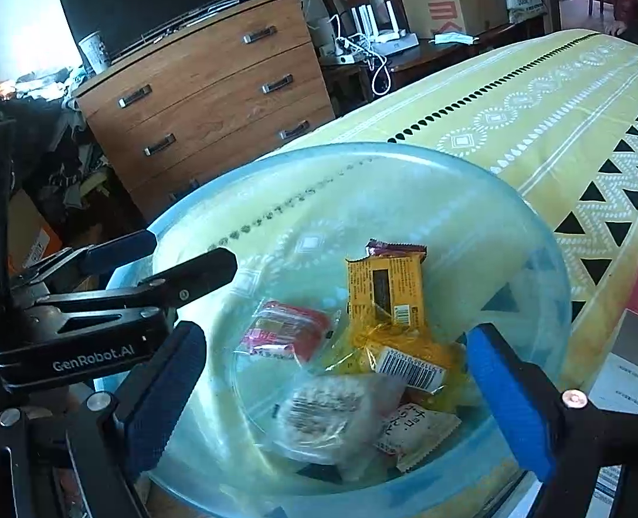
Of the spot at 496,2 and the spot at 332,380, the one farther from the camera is the spot at 496,2.
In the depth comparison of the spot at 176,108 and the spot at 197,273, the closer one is the spot at 197,273.
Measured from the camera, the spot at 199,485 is 0.155 metres away.
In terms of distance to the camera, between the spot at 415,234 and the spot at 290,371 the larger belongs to the spot at 415,234.
